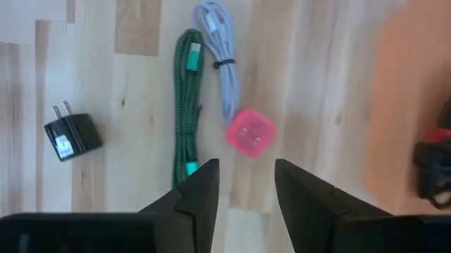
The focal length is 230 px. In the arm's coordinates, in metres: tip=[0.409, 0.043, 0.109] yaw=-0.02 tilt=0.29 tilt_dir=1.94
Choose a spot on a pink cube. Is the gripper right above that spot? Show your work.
Pink cube: at (249, 132)
Spot straight below the gripper: (251, 141)
Error right in the picture ~ -0.001 m
Error up in the picture ~ 0.008 m
Picture right, in the arm's axes = (cos(yaw), sin(yaw)) = (cos(-0.02), sin(-0.02)) = (1.000, -0.020)
Picture up, in the arm's axes = (-sin(yaw), cos(yaw)) = (0.020, 1.000)
Move = error right * picture right + error up * picture up = -0.001 * (1.000, -0.020) + 0.008 * (0.020, 1.000) = (-0.001, 0.008) m
New position = tip + move = (0.409, 0.043) + (-0.001, 0.008) = (0.408, 0.051) m
Length of the move = sqrt((-0.001)**2 + 0.008**2) = 0.008 m
Lined up (within 0.02 m)? 0.008 < 0.02, so yes
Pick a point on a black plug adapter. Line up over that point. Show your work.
Black plug adapter: at (72, 135)
Spot straight below the gripper: (251, 141)
Error right in the picture ~ -0.165 m
Error up in the picture ~ 0.002 m
Picture right, in the arm's axes = (cos(yaw), sin(yaw)) = (cos(-0.02), sin(-0.02)) = (1.000, -0.020)
Picture up, in the arm's axes = (-sin(yaw), cos(yaw)) = (0.020, 1.000)
Move = error right * picture right + error up * picture up = -0.165 * (1.000, -0.020) + 0.002 * (0.020, 1.000) = (-0.165, 0.005) m
New position = tip + move = (0.409, 0.043) + (-0.165, 0.005) = (0.244, 0.048) m
Length of the move = sqrt((-0.165)**2 + 0.005**2) = 0.165 m
Already lined up (within 0.02 m)? 0.165 >= 0.02, so no
